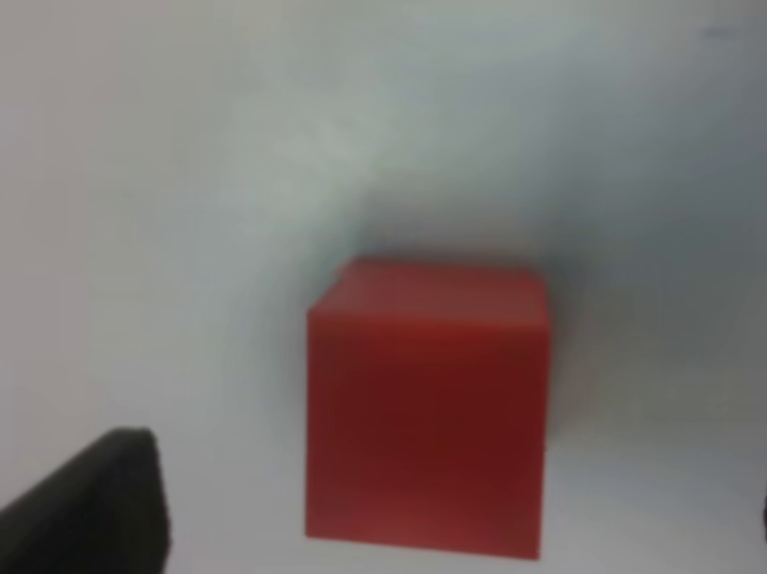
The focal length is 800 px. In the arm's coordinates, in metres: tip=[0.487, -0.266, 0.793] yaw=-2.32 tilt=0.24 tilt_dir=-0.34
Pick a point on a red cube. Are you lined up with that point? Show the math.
Red cube: at (430, 400)
Spot straight below the gripper: (461, 428)
Gap right in the image ≈ -0.005 m
Gap up in the image ≈ 0.004 m
Image right, in the arm's axes = (cos(yaw), sin(yaw)) = (cos(-2.32), sin(-2.32)) = (-0.681, -0.732)
Image up, in the arm's axes = (-sin(yaw), cos(yaw)) = (0.732, -0.681)
Move = gap right × image right + gap up × image up = -0.005 × (-0.681, -0.732) + 0.004 × (0.732, -0.681) = (0.006, 0.001) m
New position = tip + move = (0.487, -0.266) + (0.006, 0.001) = (0.493, -0.265) m
Distance to move = √(0.006² + 0.001²) = 0.006 m
Lined up (within 0.02 m)? 0.006 < 0.02, so yes
